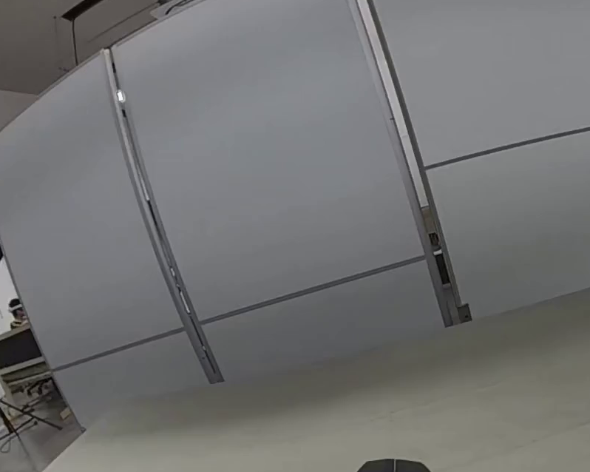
Measured in 3D, the distance from the surface at (x=131, y=353) to the surface at (x=423, y=131) is 1.6 m.
Measured in 3D, the distance from the surface at (x=520, y=86) to the surface at (x=66, y=355) is 2.4 m.
Measured in 3D, the distance from the surface at (x=188, y=462) to the surface at (x=490, y=265) is 1.2 m.
From where the picture was taken, the surface at (x=66, y=355) is about 2.0 m away.
The camera is separated from the surface at (x=490, y=265) by 1.4 m.
